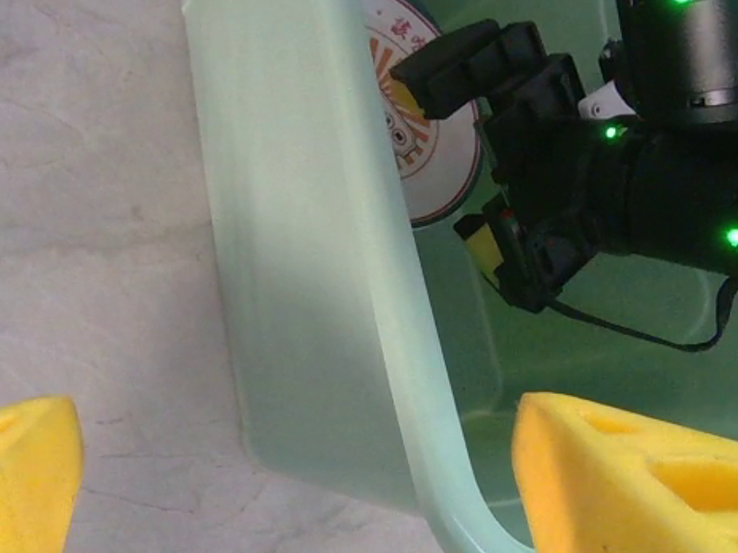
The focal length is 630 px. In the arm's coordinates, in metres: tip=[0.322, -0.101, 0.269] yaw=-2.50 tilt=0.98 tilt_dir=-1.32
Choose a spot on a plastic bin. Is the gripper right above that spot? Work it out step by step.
Plastic bin: at (370, 419)
Where the gripper would land: (32, 458)
Error right in the picture ≈ 0.089 m
Error up in the picture ≈ 0.010 m
Picture right, in the arm's axes = (cos(yaw), sin(yaw)) = (cos(-2.50), sin(-2.50)) = (-0.801, -0.598)
Picture up, in the arm's axes = (-sin(yaw), cos(yaw)) = (0.598, -0.801)
Move = error right × picture right + error up × picture up = 0.089 × (-0.801, -0.598) + 0.010 × (0.598, -0.801) = (-0.065, -0.061) m
New position = tip + move = (0.322, -0.101) + (-0.065, -0.061) = (0.257, -0.162) m
Distance to move = √((-0.065)² + (-0.061)²) = 0.089 m
Lined up (within 0.02 m)? 0.089 ≥ 0.02, so no
